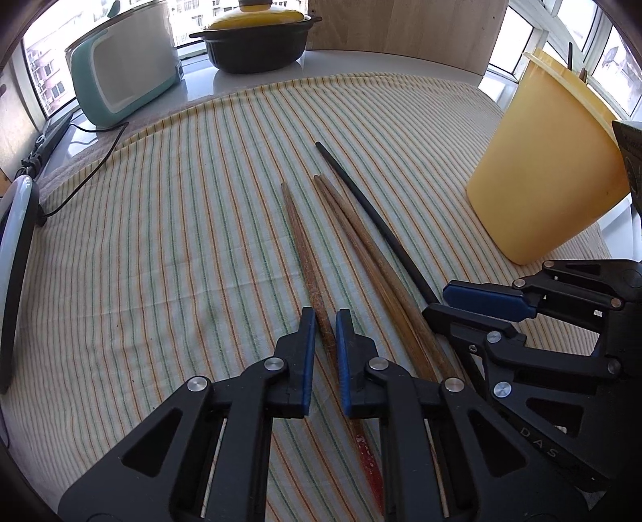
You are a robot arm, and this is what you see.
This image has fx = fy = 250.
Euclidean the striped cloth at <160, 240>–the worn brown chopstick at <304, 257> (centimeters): 10
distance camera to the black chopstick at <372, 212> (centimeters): 16
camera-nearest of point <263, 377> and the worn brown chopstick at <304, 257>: point <263, 377>
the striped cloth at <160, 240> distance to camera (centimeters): 14
